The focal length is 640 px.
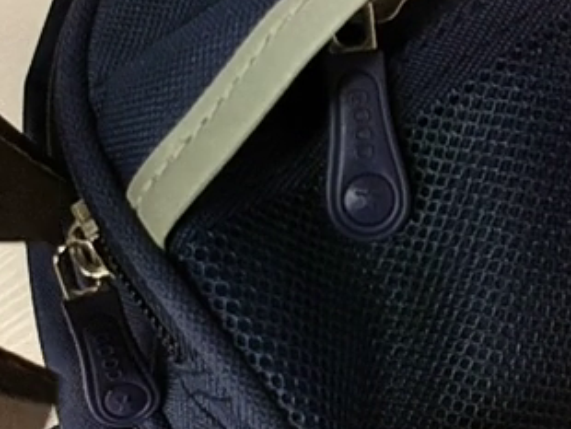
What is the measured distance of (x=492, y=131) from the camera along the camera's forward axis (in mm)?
93

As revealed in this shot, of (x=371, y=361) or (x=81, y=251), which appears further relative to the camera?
(x=81, y=251)

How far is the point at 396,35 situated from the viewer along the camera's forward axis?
0.300 ft

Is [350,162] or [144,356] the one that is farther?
[144,356]

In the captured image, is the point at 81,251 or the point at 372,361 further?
the point at 81,251

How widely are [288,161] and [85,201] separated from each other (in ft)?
0.11

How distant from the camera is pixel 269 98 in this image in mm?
82

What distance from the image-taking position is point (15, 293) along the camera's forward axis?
0.22 metres

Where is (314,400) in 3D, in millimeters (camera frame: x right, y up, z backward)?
(4, -26, -86)

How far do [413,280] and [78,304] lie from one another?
6.1 centimetres

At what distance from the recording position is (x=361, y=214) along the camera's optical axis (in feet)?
0.29

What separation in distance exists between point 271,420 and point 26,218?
0.06 meters

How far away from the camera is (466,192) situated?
9.2 cm

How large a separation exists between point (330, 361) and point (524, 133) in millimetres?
46

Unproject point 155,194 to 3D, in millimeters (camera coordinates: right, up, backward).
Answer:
(-18, 3, -88)

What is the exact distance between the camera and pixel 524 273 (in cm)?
9.1

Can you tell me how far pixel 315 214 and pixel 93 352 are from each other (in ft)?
0.17

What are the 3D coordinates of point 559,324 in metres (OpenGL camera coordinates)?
(0.042, -0.017, -0.091)

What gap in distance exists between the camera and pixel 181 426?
0.10 m

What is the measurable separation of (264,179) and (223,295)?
0.058 ft

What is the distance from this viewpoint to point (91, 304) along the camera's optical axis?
0.366 ft
